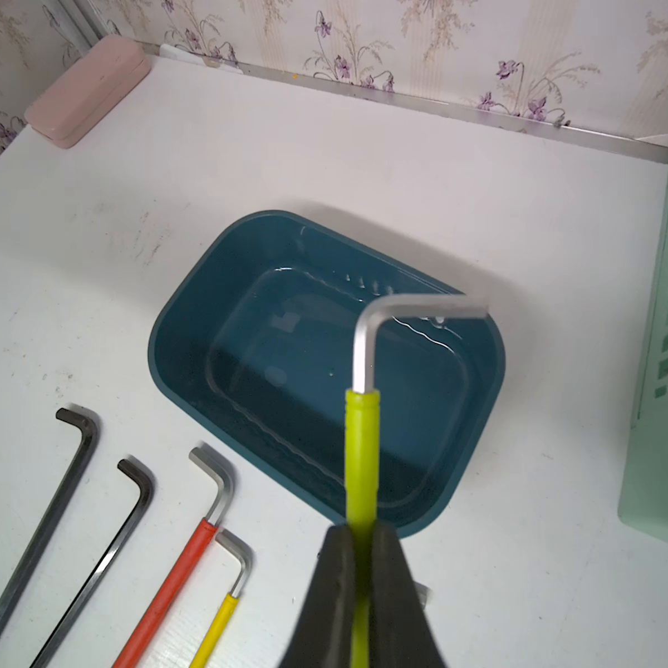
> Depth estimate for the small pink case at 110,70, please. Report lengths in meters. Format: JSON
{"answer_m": 0.486}
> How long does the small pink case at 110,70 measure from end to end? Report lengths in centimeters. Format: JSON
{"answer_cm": 16.7}
